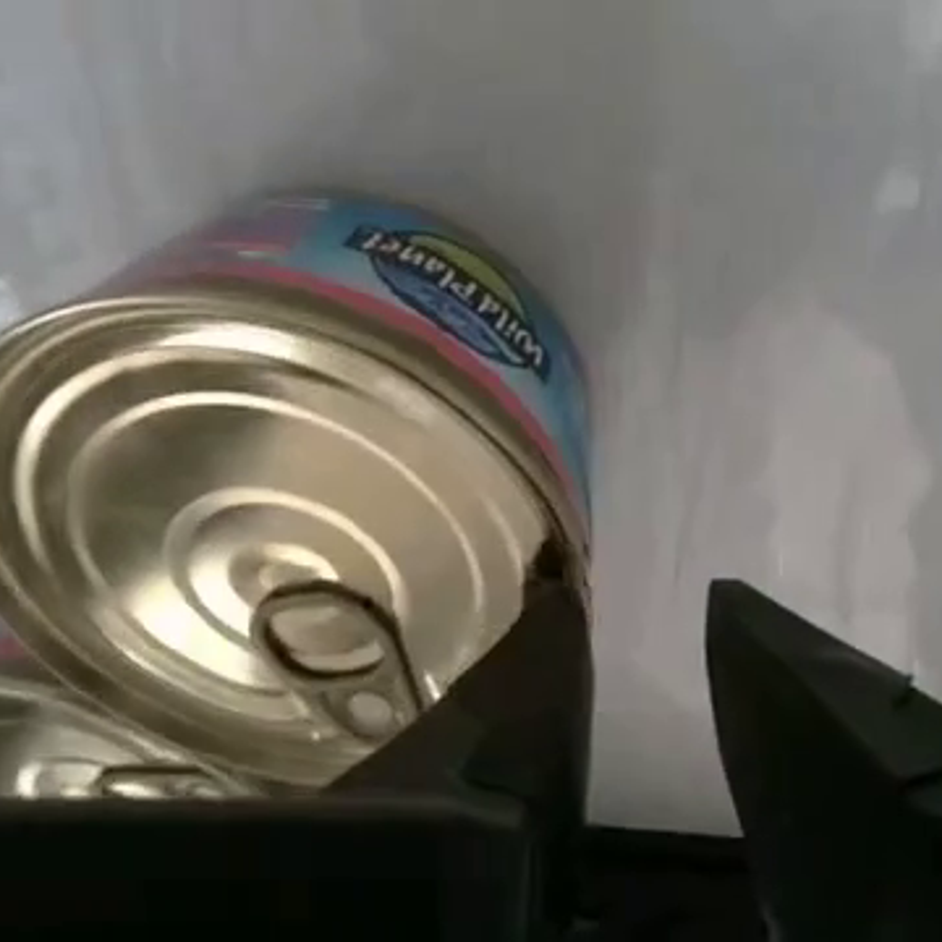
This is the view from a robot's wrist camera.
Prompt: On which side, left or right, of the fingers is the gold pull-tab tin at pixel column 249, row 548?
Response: Left, no doubt.

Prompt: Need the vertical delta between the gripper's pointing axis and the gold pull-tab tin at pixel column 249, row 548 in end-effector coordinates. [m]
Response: Offset is 0.008m up.

